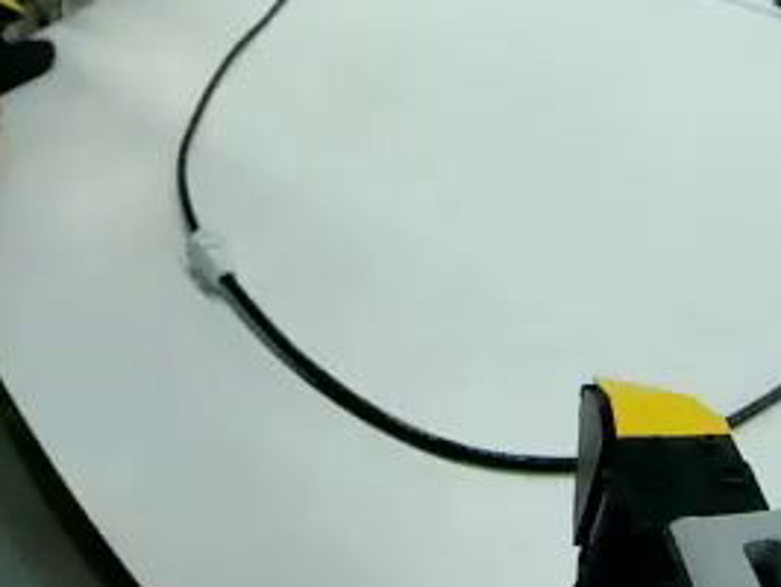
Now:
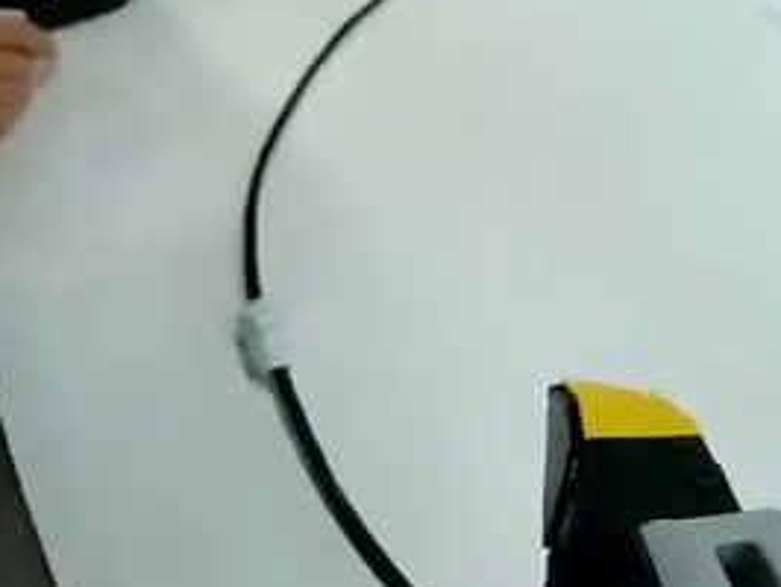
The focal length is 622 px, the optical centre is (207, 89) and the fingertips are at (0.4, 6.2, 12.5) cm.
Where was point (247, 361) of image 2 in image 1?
[201, 282]
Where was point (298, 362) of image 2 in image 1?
[242, 277]
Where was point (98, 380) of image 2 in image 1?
[81, 332]
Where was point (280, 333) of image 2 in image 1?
[223, 250]
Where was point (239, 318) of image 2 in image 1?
[187, 252]
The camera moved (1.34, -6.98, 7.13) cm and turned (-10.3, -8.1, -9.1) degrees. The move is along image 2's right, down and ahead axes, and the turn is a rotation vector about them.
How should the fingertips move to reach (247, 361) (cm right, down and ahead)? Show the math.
Same point in image 1: (201, 282)
Lens distortion: large, but it has little effect on this depth
Without the rotation = (201, 282) rotated by (10.3, 8.1, 9.1) degrees = (267, 169)
Parallax in y = 169 - 361 = -192 px
Pixels from centre = 169 - 89 = 80 px
Depth = (focal length * move down - pixels from centre * move ahead) / parallax = (622 * (-6.98) - 80 * 7.13) / (-192) = (-4341.56 - 570.4) / (-192) = -4911.96 / (-192) = 25.6 cm
Right of the camera ≈ 1.8 cm
Down from the camera ≈ 12.0 cm
From the fingertips = (right, down, depth) - fingertips = (1.8, 12.0, 25.6) - (0.4, 6.2, 12.5) = (1.4, 5.8, 13.1) cm
Is that point where the fingertips would close? no
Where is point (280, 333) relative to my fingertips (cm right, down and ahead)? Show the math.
Same point in image 1: (223, 250)
Lens distortion: small
Without the rotation = (223, 250) rotated by (10.3, 8.1, 9.1) degrees = (293, 144)
Parallax in y = 144 - 333 = -189 px
Pixels from centre = 144 - 89 = 55 px
Depth = (focal length * move down - pixels from centre * move ahead) / parallax = (622 * (-6.98) - 55 * 7.13) / (-189) = (-4341.56 - 392.15) / (-189) = -4733.71 / (-189) = 25.0 cm
Right of the camera ≈ 3.1 cm
Down from the camera ≈ 10.4 cm
From the fingertips = (right, down, depth) - fingertips = (3.1, 10.4, 25.0) - (0.4, 6.2, 12.5) = (2.7, 4.2, 12.5) cm
Is that point where the fingertips would close? no
